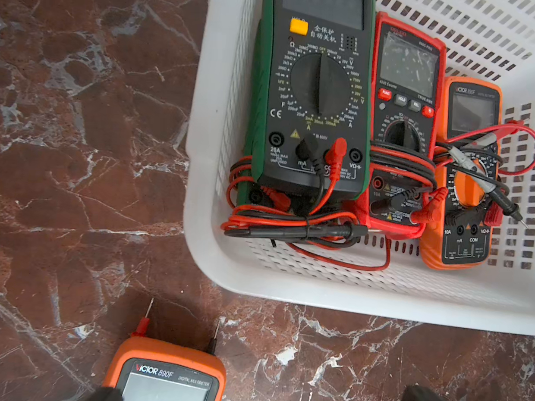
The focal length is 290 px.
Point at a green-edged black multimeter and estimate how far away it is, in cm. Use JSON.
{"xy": [313, 41], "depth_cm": 20.6}
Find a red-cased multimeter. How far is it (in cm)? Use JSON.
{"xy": [408, 56], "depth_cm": 25.0}
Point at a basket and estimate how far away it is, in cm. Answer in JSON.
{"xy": [527, 36], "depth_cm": 26.3}
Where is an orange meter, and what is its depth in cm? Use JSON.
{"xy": [170, 379], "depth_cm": 20.2}
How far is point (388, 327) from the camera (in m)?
0.310
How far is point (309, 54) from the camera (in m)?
0.203
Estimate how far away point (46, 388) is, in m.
0.216
